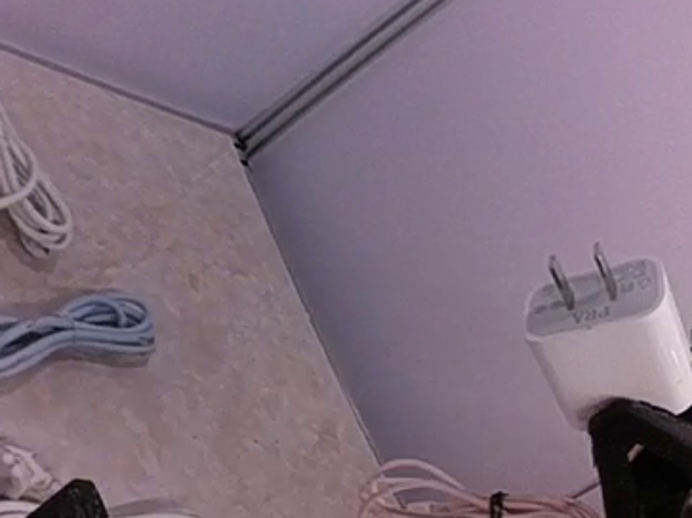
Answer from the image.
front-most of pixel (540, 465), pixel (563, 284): Pixel (563, 284).
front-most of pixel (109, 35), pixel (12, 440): Pixel (12, 440).
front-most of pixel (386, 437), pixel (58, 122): Pixel (58, 122).
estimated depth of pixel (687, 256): 65.4cm.
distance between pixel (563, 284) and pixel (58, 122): 55.1cm.
